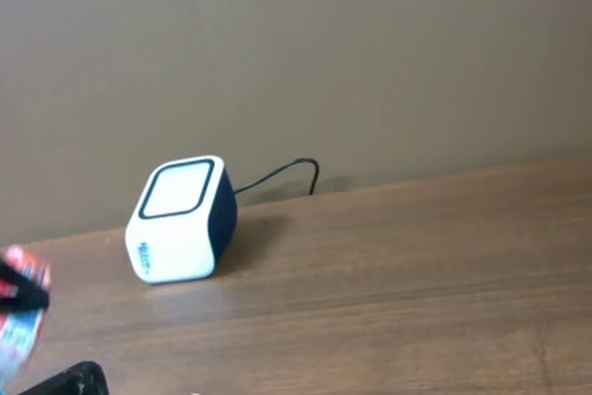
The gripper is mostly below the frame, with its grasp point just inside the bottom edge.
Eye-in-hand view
[INFO] distance camera to the white cube-shaped scanner: 50.3 centimeters
[INFO] lateral correction for the white cube-shaped scanner: left
